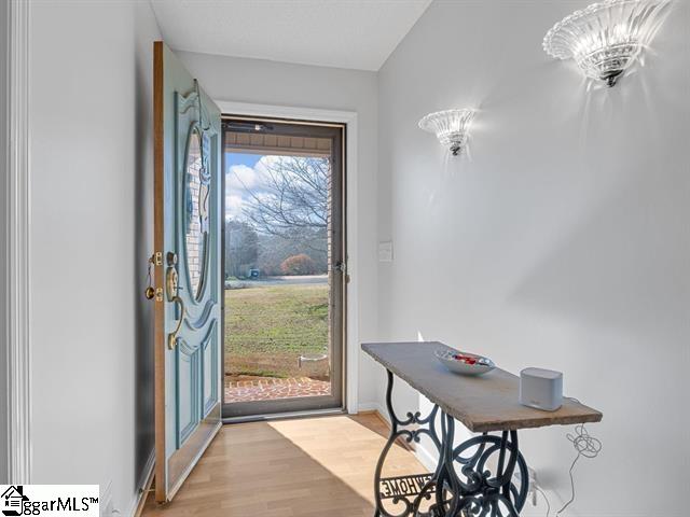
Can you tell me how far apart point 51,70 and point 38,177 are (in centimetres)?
31

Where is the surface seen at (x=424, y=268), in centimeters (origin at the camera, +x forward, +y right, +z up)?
(246, 46, -6)

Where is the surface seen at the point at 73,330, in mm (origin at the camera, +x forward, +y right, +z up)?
(1284, -821, -217)

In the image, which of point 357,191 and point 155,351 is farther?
point 357,191

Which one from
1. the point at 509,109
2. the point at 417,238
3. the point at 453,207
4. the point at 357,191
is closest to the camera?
the point at 509,109

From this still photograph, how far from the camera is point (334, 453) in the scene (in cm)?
256

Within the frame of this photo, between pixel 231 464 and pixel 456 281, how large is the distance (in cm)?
164

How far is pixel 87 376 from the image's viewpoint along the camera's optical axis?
55.0 inches

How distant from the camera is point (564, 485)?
4.65 ft

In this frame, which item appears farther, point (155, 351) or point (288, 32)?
point (288, 32)

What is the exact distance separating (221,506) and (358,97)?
2.81 m

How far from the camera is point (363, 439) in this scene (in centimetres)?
277

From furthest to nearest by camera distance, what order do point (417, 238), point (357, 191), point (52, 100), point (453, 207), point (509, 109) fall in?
point (357, 191), point (417, 238), point (453, 207), point (509, 109), point (52, 100)

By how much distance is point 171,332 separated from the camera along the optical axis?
2.10m

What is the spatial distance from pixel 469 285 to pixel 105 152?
1626 millimetres

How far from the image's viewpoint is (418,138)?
2553mm

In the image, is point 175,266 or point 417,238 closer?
point 175,266

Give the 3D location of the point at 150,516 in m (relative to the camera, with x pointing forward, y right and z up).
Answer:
(1.95, -0.89, -1.19)

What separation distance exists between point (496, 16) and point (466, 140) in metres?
0.52

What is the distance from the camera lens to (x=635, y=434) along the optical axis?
1.16 meters

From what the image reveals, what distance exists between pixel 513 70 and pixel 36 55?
5.22ft

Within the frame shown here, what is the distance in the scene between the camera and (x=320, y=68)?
10.5 feet

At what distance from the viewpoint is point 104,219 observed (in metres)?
1.57
